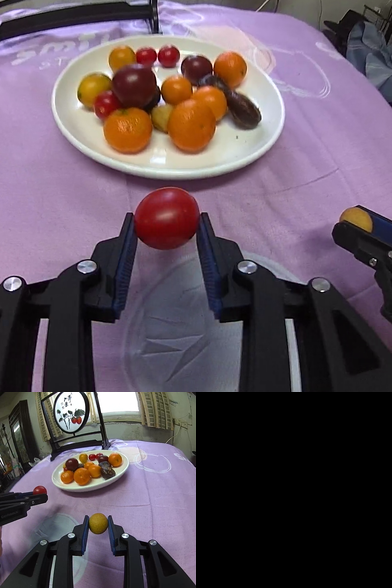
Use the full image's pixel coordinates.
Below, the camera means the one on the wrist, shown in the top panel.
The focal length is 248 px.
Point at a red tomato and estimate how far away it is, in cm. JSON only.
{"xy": [167, 218], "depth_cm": 10.6}
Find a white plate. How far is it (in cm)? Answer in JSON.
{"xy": [89, 137], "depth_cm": 23.3}
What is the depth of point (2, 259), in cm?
15.9
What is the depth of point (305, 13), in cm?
95.8
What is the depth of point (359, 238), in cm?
11.5
